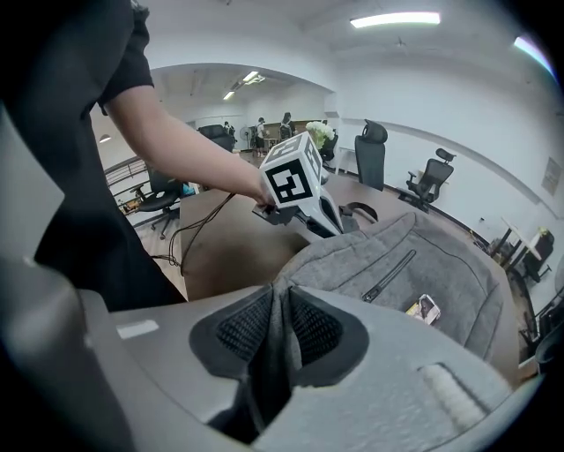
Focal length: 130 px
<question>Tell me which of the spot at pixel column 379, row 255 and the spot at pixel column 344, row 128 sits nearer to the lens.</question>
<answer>the spot at pixel column 379, row 255</answer>
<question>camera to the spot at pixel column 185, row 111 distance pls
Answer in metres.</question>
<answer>3.32 meters</answer>
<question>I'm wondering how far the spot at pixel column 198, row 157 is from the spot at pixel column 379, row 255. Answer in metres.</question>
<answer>0.36 meters</answer>
